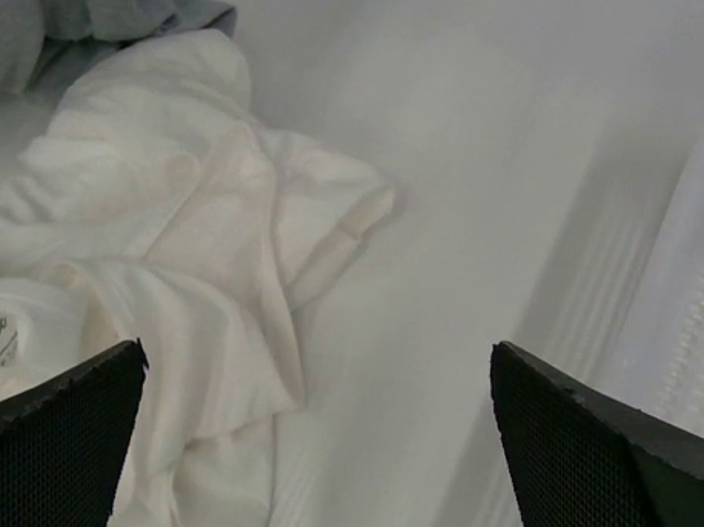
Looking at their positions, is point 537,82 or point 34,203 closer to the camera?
point 34,203

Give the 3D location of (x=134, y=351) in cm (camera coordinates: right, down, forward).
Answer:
(-5.2, 2.1, 14.0)

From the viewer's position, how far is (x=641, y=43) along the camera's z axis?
43.7 centimetres

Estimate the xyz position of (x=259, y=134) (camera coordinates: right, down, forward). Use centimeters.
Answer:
(-5.7, -7.9, 36.7)

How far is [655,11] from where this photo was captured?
17.60 inches

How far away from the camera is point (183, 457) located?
0.329 meters

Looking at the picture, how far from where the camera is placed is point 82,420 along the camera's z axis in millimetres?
109

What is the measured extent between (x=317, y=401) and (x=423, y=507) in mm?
82

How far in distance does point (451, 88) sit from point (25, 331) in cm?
31.4

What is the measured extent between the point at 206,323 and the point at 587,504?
0.834 feet

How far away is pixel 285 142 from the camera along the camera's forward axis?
1.198 ft

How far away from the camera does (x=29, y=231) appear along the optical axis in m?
0.336

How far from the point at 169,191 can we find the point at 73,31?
147 mm

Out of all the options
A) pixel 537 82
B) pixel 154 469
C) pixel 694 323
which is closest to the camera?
pixel 154 469

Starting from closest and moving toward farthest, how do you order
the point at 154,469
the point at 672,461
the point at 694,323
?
the point at 672,461, the point at 154,469, the point at 694,323

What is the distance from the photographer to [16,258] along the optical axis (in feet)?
1.071

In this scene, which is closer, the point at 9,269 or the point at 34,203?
the point at 9,269

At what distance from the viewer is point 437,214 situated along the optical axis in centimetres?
39.3

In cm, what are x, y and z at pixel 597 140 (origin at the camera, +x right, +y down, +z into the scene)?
(16.3, -8.2, 40.8)

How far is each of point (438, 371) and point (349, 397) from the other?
0.178 ft

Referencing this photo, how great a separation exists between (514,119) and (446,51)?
0.244 ft

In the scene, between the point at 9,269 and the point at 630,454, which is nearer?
the point at 630,454

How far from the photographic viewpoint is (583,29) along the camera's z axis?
1.457 feet
